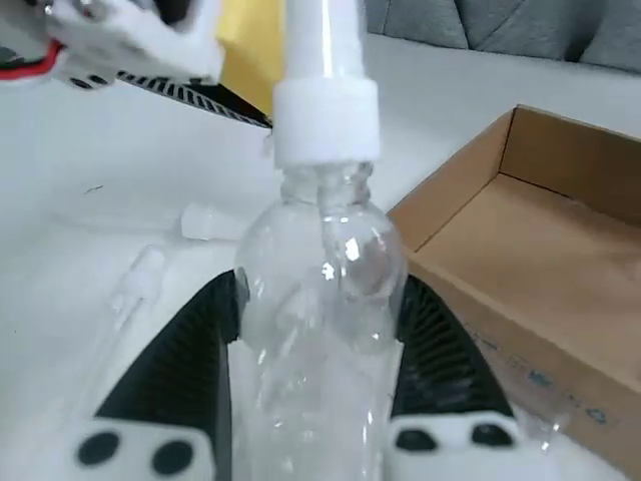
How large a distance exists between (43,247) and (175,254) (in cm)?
10.4

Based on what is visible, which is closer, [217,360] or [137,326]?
[217,360]

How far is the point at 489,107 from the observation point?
438 mm

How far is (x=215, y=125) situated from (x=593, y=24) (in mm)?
370

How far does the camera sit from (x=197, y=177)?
38.9 centimetres

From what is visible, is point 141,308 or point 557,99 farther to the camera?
point 557,99

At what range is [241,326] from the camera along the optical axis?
0.121 m

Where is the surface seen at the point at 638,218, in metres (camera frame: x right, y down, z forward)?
(0.201, -0.009, 0.283)

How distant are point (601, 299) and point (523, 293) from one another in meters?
0.042

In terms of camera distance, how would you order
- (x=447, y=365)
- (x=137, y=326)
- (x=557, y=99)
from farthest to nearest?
1. (x=557, y=99)
2. (x=137, y=326)
3. (x=447, y=365)

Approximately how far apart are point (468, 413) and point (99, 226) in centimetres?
32.9

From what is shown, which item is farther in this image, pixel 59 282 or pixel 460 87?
pixel 460 87

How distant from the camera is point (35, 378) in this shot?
248 millimetres

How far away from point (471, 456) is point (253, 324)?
0.062 metres

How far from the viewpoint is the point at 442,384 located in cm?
9.1

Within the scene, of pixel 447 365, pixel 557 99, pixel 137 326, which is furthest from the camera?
pixel 557 99

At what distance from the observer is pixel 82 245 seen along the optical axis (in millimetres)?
334

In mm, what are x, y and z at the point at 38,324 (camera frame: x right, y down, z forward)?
(-169, 55, 279)

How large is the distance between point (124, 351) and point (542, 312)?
23.3 cm

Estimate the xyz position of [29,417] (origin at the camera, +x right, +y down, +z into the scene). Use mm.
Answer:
(-143, 92, 228)

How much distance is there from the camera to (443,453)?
75mm

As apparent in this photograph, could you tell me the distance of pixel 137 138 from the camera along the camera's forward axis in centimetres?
44.5

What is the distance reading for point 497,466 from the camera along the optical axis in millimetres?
73
